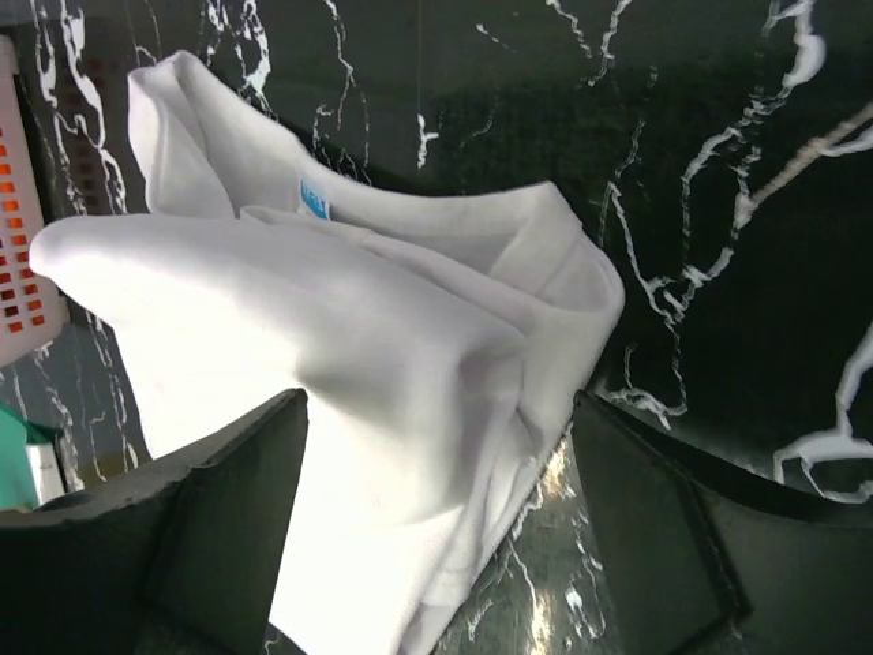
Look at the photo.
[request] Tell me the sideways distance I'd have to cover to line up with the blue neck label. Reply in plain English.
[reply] It comes to 0.045 metres to the left.
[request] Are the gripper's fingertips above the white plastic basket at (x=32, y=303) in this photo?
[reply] No.
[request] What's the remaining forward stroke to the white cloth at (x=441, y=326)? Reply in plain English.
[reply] Something like 0.009 metres.
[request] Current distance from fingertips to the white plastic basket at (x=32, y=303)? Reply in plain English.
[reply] 0.325 metres away.
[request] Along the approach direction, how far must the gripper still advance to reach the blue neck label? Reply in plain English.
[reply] Around 0.081 metres to go.
